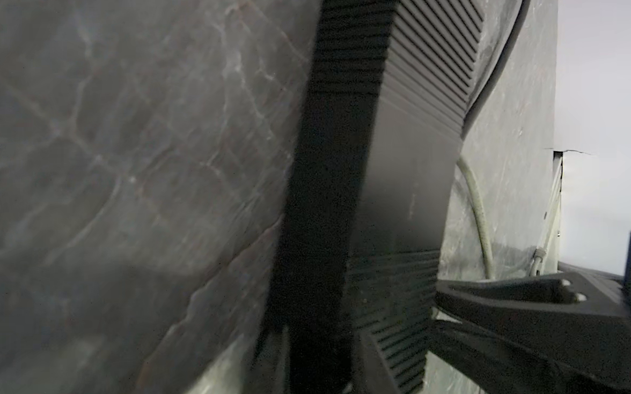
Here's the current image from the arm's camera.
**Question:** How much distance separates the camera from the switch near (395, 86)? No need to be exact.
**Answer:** That's 4 in.

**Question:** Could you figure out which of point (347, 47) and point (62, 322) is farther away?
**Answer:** Farther: point (347, 47)

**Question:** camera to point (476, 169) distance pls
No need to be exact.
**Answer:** Close to 10 in.

